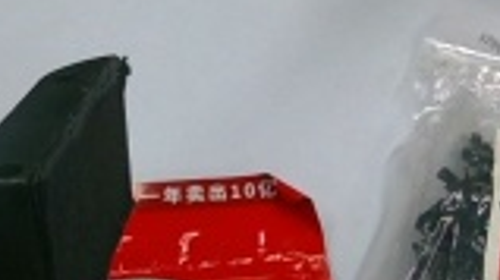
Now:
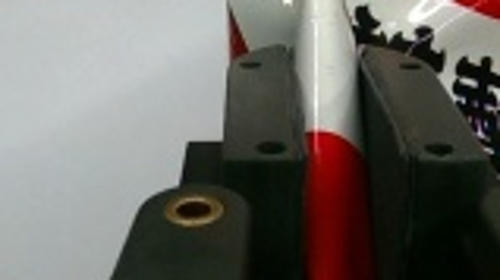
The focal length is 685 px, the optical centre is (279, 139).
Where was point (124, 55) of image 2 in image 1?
[26, 55]
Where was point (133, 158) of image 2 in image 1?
hidden
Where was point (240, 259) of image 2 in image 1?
on the gripper
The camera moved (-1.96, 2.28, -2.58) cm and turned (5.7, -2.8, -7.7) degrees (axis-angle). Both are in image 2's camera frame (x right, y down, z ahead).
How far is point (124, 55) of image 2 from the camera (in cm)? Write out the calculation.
Match in image 1: (26, 55)
Lens distortion: small
Corrected for the turn = (26, 55) rotated by (-5.7, 2.8, 7.7) degrees = (74, 94)
Parallax in x = 74 - 124 = -50 px
Pixels from centre = 74 - 279 = -205 px
Depth = (focal length × move right - pixels from centre × move ahead) / parallax = (685 × (-1.96) - (-205) × (-2.58)) / (-50) = (-1342.6 - 528.9) / (-50) = -1871.5 / (-50) = 37.4 cm
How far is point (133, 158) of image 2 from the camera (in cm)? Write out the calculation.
Match in image 1: hidden, so can't triangulate
Depth ≈ 32.3 cm
